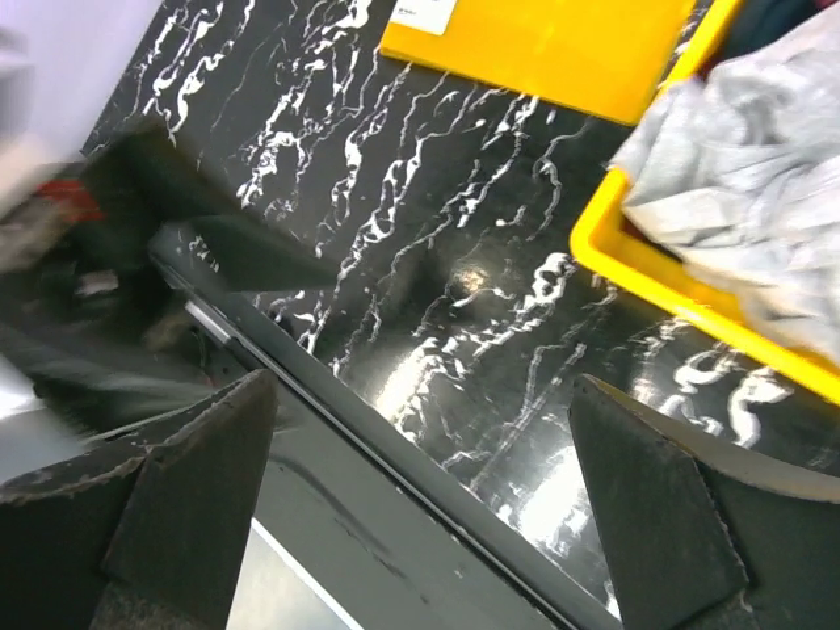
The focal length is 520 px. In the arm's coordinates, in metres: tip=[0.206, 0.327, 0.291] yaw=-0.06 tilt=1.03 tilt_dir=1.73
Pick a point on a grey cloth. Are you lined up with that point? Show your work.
Grey cloth: pixel (730, 160)
Where the gripper would land if lowered straight down: (547, 382)
Error right in the image ≈ 0.123 m
Error up in the image ≈ 0.128 m
Image right, in the arm's axes = (cos(yaw), sin(yaw)) = (cos(-0.06), sin(-0.06)) = (0.998, -0.060)
Image up, in the arm's axes = (-sin(yaw), cos(yaw)) = (0.060, 0.998)
Move = error right × image right + error up × image up = 0.123 × (0.998, -0.060) + 0.128 × (0.060, 0.998) = (0.130, 0.120) m
Target = tip + move = (0.206, 0.327) + (0.130, 0.120) = (0.336, 0.447) m
Length of the move = √(0.130² + 0.120²) = 0.177 m
Lined up (within 0.02 m)? 0.177 ≥ 0.02, so no
